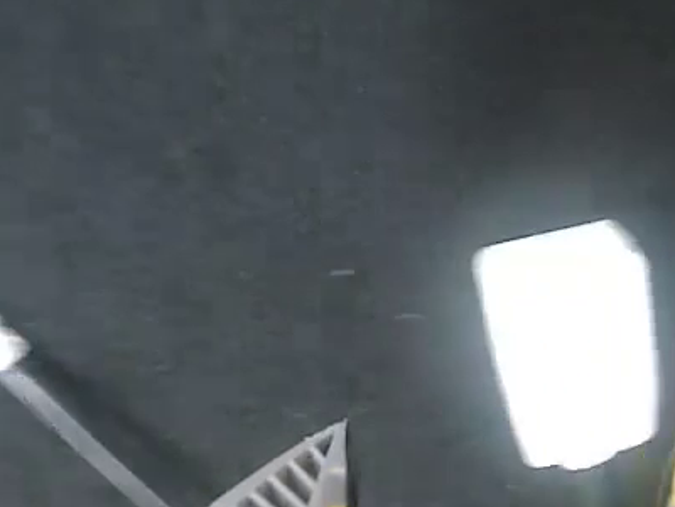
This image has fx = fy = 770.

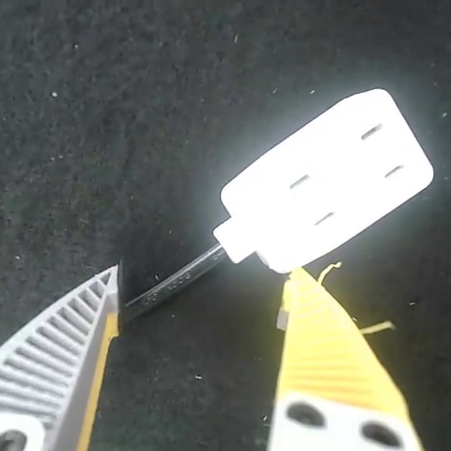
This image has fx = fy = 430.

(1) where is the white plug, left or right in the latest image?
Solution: right
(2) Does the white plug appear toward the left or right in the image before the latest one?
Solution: right
